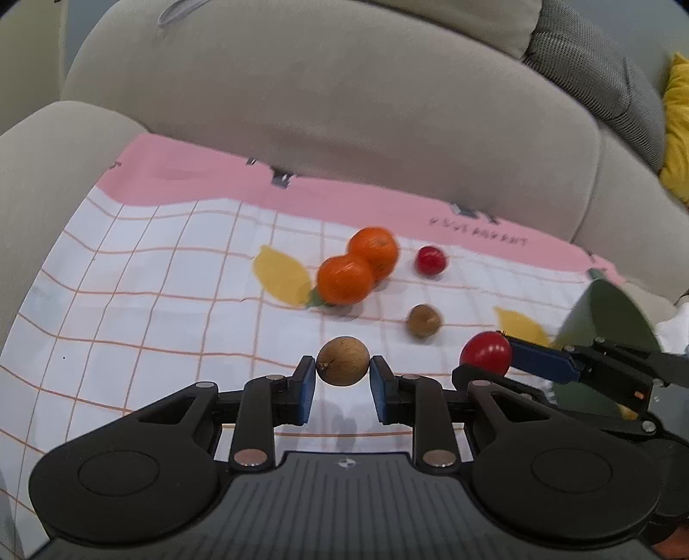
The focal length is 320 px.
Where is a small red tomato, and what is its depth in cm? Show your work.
Pixel: (429, 259)
Edges: (416, 255), (445, 269)
Size in the image = sqrt((445 - 416)**2 + (269 - 255)**2) = 32 px
True size ~ 3.2 cm
Distance = focal length * true size / size in the image = 320 * 3.2 / 32 = 32.0 cm
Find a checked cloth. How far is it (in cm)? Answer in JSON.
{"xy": [151, 267], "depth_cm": 24.1}
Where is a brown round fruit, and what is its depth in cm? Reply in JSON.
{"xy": [343, 361], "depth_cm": 14.5}
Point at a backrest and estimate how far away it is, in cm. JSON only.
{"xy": [345, 108], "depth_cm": 38.0}
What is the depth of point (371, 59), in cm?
35.3
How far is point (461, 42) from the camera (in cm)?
36.0
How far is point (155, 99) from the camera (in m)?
0.34
